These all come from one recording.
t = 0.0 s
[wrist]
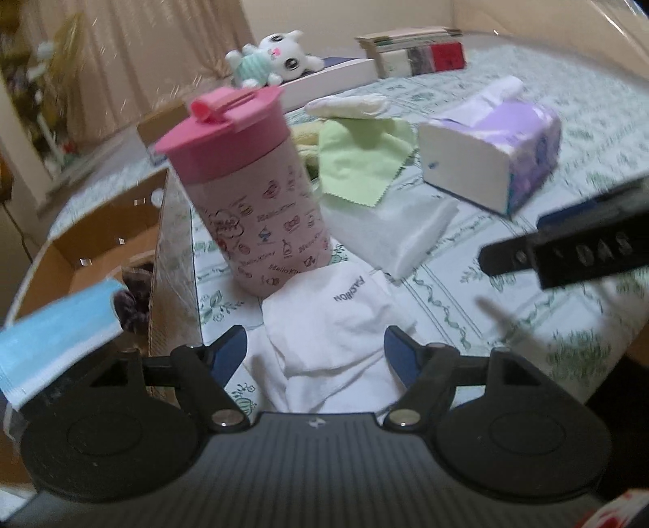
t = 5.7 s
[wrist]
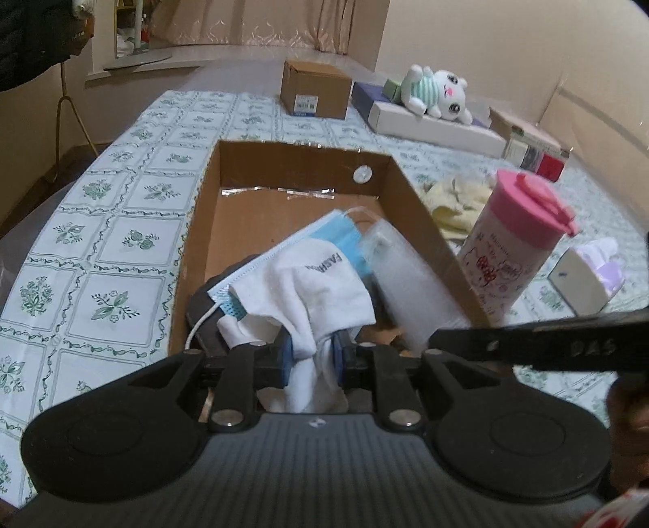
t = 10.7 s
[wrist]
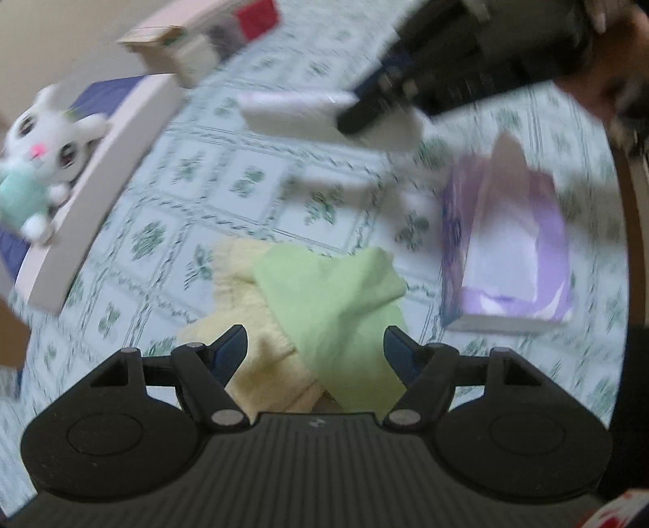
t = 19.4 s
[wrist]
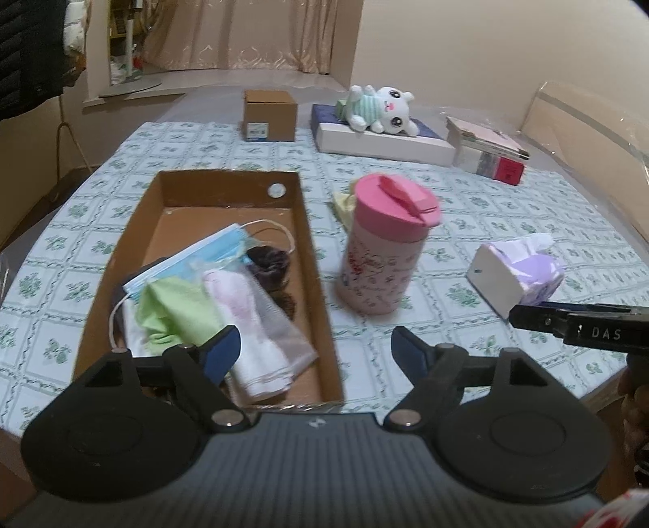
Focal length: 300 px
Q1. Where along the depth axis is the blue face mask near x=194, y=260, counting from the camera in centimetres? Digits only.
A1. 30.5

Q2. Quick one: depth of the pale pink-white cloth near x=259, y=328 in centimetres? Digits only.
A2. 26.8

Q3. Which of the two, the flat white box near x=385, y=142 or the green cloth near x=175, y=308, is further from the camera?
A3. flat white box

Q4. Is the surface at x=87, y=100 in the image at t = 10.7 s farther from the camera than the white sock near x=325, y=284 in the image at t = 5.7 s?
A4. yes

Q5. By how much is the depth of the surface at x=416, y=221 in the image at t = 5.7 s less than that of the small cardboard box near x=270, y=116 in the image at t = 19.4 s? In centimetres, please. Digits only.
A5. 35.9

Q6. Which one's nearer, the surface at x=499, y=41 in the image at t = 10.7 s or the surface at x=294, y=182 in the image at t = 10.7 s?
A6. surface at x=499, y=41 in the image at t = 10.7 s

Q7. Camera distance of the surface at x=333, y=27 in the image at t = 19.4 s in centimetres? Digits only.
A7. 166.4

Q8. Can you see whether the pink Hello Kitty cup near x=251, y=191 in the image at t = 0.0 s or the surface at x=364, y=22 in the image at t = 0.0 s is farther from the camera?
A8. surface at x=364, y=22 in the image at t = 0.0 s

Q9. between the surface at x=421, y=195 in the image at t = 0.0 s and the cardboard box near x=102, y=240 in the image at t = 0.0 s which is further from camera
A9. cardboard box near x=102, y=240 in the image at t = 0.0 s

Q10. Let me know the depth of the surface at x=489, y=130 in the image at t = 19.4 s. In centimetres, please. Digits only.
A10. 80.0

